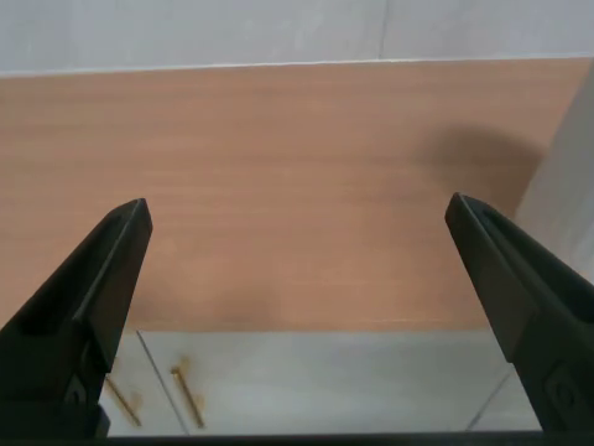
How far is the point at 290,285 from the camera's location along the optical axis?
418 mm

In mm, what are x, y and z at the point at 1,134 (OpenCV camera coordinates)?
(-482, -145, 625)

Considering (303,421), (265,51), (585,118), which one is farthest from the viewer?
(265,51)

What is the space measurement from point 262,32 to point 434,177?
46.1 centimetres

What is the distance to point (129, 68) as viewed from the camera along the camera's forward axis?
81.8cm

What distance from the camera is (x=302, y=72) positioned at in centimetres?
80.0

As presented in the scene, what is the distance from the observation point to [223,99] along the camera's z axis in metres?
0.714

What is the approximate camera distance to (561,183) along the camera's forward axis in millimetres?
381

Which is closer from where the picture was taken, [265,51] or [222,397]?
[222,397]

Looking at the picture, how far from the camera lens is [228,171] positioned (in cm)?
55.8

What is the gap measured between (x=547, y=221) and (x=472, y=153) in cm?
22.2

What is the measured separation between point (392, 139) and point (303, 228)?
0.242 m

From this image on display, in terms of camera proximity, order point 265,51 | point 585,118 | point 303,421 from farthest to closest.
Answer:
point 265,51 → point 303,421 → point 585,118

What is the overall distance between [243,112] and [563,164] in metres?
0.470

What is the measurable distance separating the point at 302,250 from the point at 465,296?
0.174m

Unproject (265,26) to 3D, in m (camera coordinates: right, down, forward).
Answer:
(-0.062, -0.380, 0.779)

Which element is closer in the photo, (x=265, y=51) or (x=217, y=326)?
(x=217, y=326)

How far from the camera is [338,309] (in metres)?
0.399

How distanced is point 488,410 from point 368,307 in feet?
1.007

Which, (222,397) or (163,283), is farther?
(222,397)

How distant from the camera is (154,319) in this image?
15.08 inches

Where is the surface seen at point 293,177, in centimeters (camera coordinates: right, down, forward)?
(-0.5, -6.2, 55.1)

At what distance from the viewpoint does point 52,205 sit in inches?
19.78
